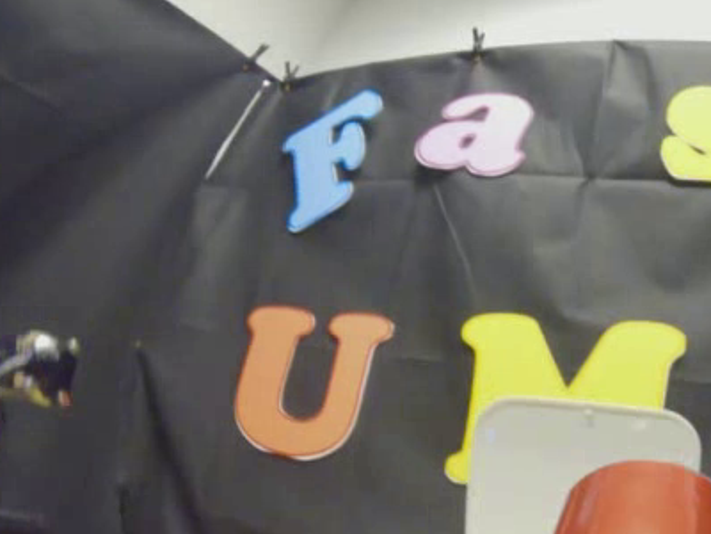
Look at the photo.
### I want the one farther from the camera, point (x=306, y=89) or point (x=521, y=331).
point (x=306, y=89)

### I need the actual distance from point (x=649, y=278) to point (x=521, y=331), not the on-screen one.
0.22 metres

### Point (x=203, y=118) is how far from point (x=306, y=89)?
0.28 metres

### Tell me the distance from the viewpoint to point (x=239, y=130).
1.42 metres

### Checking: how far is point (x=203, y=118) from my camera right now?
1.34 metres

### Checking: how far is point (x=599, y=298) from my camera right now?
0.80 metres

### Check whether the distance from the camera to point (x=178, y=244) exceeds 0.52 metres. (Y/N)
Y

### How much distance separates the camera from point (x=649, y=278)?
0.78 metres

